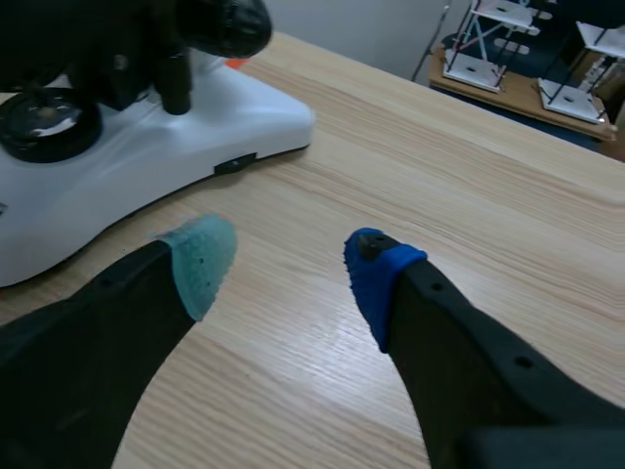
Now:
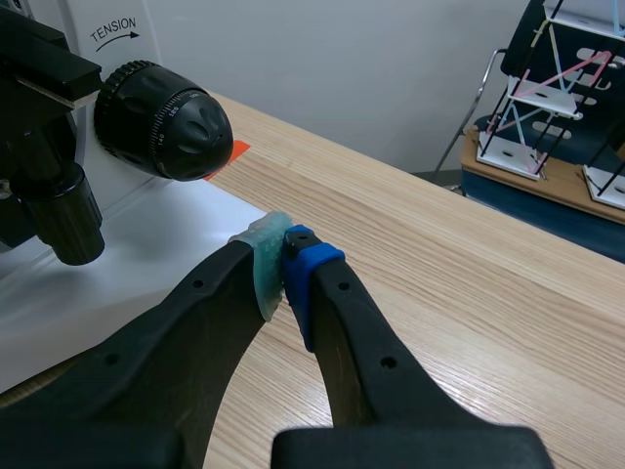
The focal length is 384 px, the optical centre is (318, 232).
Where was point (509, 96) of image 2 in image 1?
[472, 11]
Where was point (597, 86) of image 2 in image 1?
[550, 1]
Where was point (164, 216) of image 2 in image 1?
[215, 94]
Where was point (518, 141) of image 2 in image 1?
[480, 57]
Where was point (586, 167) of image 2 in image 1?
[540, 80]
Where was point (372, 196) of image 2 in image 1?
[360, 90]
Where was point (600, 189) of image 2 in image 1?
[550, 98]
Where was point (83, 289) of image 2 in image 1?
[173, 141]
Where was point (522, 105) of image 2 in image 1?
[485, 20]
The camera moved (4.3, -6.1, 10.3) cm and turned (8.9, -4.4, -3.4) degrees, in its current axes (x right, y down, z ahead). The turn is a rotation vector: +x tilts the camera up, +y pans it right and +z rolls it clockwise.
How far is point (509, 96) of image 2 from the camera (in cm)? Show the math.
In image 1: (472, 11)
Lens distortion: small
Corrected for the turn = (472, 11) rotated by (-8.9, 4.4, 3.4) degrees = (506, 88)
Disparity in y = 88 - 96 = -8 px, too small to triangulate
Depth ≈ 96.4 cm
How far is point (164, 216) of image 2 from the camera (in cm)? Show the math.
In image 1: (215, 94)
Lens distortion: small
Corrected for the turn = (215, 94) rotated by (-8.9, 4.4, 3.4) degrees = (256, 155)
Disparity in x = 256 - 164 = 92 px
Pixels from centre = 256 - 318 = -62 px
Depth = (focal length * move right - pixels from centre * move ahead) / disparity = (384 * 4.3 - (-62) * 10.3) / 92 = (1651.2 - (-638.6)) / 92 = 2289.8 / 92 = 24.9 cm
